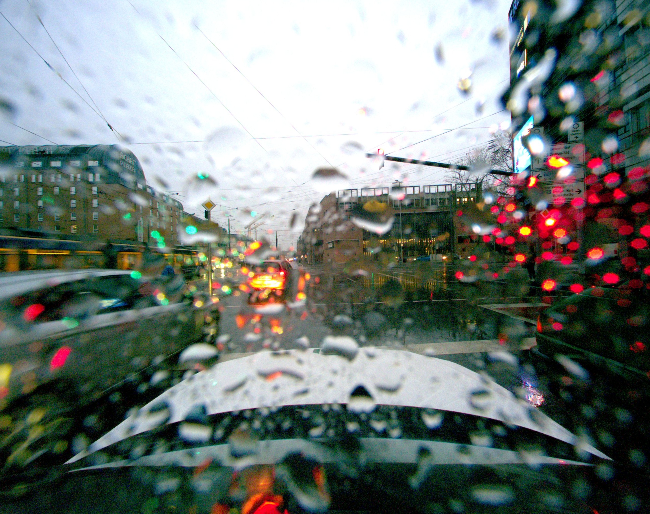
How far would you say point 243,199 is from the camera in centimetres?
1105

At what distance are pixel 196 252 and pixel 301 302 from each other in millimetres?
5601

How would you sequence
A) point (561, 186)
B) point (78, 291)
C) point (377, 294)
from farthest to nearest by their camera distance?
point (561, 186) → point (377, 294) → point (78, 291)

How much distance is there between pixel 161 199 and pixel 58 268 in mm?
8918

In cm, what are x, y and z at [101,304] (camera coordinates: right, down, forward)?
(-229, 49, 245)

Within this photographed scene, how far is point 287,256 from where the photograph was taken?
9.72m

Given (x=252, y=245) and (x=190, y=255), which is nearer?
(x=252, y=245)

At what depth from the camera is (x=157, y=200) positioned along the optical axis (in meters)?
9.71

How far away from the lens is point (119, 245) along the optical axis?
1589cm

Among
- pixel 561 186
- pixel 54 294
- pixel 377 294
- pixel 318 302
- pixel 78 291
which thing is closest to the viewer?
pixel 54 294

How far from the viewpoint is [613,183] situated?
1081 centimetres

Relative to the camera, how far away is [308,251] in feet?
260

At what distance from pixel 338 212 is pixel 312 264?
55.4 ft

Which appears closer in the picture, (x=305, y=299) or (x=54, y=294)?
(x=54, y=294)

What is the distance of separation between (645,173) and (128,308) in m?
17.3

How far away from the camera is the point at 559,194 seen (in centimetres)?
1186

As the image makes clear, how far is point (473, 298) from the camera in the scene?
8565 millimetres

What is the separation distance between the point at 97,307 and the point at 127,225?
6930 cm

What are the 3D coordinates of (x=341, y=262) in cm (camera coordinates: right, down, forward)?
(329, 200, 6680)

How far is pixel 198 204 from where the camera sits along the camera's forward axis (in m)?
10.4

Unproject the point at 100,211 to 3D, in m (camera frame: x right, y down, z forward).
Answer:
(-49.54, -9.43, 52.70)

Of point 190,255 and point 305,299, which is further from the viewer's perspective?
point 190,255

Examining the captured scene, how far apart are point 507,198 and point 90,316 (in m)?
16.2
